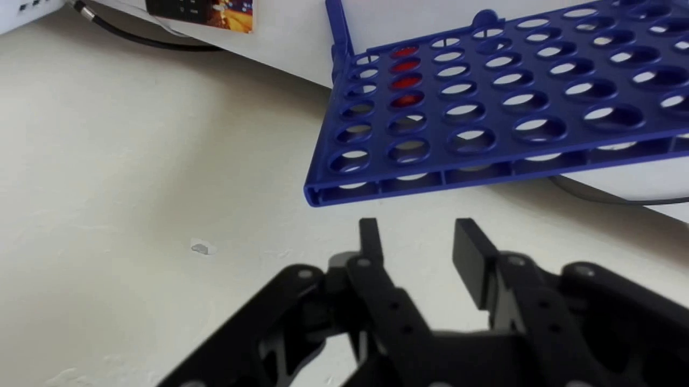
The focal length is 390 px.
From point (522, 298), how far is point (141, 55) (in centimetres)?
48.3

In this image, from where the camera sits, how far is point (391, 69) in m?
0.324

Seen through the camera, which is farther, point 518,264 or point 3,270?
point 3,270

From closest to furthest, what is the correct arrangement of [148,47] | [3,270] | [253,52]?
[3,270], [253,52], [148,47]

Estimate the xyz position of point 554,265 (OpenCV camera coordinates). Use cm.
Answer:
(25.1, 8.6, 48.0)

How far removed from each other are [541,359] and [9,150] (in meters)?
0.385

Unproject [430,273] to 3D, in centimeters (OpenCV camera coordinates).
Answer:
(8.1, 7.7, 38.7)

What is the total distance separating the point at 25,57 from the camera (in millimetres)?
379

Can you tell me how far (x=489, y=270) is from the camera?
13.3 centimetres

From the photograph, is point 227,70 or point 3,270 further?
point 227,70

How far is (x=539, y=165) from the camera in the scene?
0.669 ft

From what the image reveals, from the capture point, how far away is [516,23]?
324 mm

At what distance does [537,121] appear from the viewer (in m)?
0.227

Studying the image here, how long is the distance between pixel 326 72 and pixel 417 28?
0.105 meters

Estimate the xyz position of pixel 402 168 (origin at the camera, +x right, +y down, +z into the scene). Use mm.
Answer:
(30, -15, 215)

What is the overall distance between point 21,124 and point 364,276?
1.167ft

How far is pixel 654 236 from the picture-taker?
0.622 m

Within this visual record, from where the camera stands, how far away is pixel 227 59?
510 millimetres

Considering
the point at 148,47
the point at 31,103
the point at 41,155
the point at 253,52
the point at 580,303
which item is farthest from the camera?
the point at 148,47

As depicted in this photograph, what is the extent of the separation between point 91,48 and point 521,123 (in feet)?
1.436

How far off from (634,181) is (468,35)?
318mm

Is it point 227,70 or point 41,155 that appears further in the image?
point 227,70

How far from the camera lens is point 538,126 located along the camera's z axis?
8.91 inches
